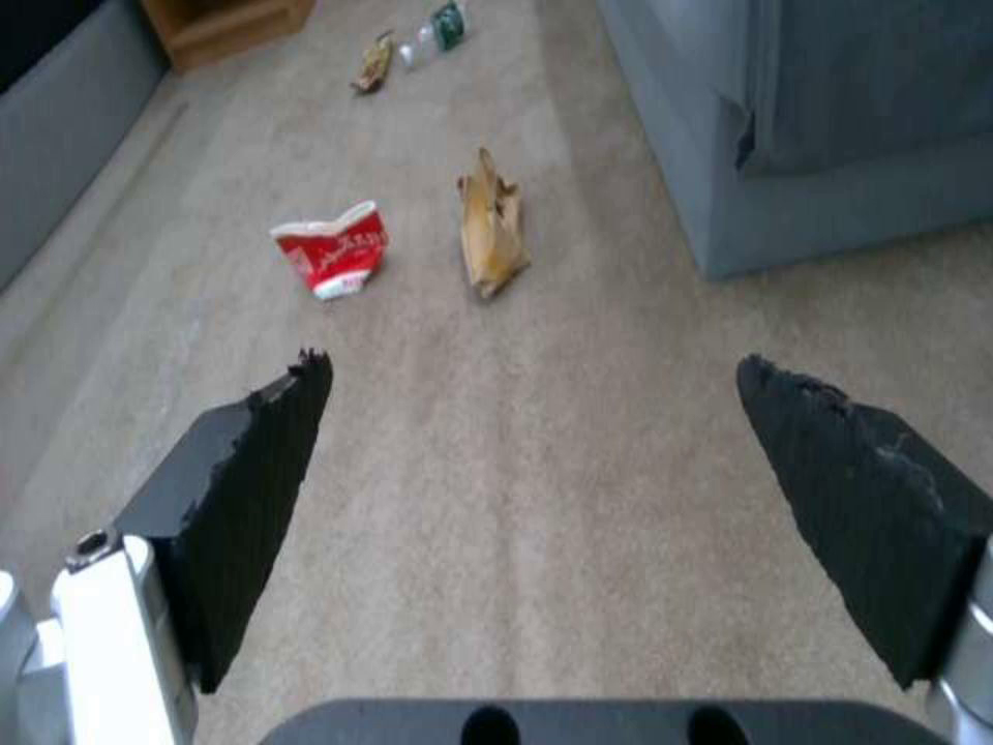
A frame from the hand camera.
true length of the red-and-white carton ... 147 mm.
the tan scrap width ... 92 mm.
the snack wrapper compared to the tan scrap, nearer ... The tan scrap.
